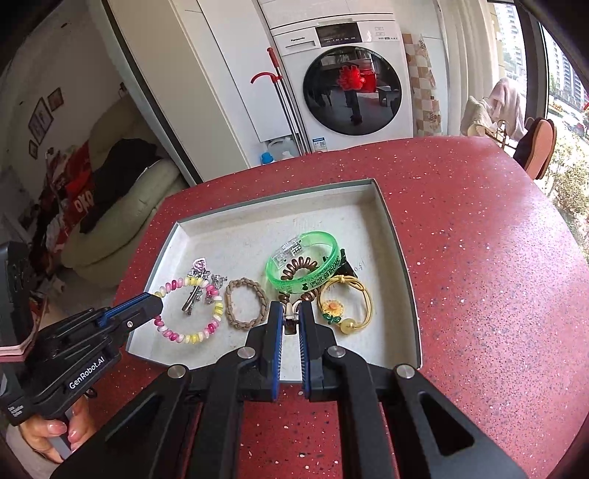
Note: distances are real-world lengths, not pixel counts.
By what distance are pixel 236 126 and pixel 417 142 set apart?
0.802m

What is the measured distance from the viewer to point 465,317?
0.496 ft

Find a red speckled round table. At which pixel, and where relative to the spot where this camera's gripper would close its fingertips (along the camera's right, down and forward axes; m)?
[479, 276], offset (0.190, -0.011, 0.037)

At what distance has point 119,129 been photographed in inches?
38.57

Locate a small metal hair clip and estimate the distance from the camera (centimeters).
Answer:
(291,321), 12.1 centimeters

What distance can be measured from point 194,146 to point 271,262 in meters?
0.915

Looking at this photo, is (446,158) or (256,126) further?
(256,126)

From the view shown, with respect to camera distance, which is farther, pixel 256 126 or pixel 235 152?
pixel 256 126

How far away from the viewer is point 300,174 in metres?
0.361

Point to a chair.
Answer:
(538, 147)

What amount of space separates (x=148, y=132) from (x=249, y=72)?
0.691 m

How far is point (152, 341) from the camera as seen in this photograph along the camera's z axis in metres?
0.234

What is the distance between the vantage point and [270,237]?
0.281 m

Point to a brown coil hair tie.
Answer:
(298, 267)

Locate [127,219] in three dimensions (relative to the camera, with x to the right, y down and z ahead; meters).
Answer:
(-0.679, -0.138, 0.771)

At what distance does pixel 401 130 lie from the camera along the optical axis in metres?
1.004

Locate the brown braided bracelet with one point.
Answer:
(246, 304)

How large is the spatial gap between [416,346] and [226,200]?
35.4 cm

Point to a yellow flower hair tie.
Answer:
(344, 306)

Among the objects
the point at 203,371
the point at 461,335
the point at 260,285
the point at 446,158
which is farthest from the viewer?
the point at 446,158

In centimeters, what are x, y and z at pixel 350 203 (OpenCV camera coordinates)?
(7.8, -6.0, 27.2)

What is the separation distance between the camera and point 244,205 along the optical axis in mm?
292

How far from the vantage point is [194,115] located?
0.765 meters
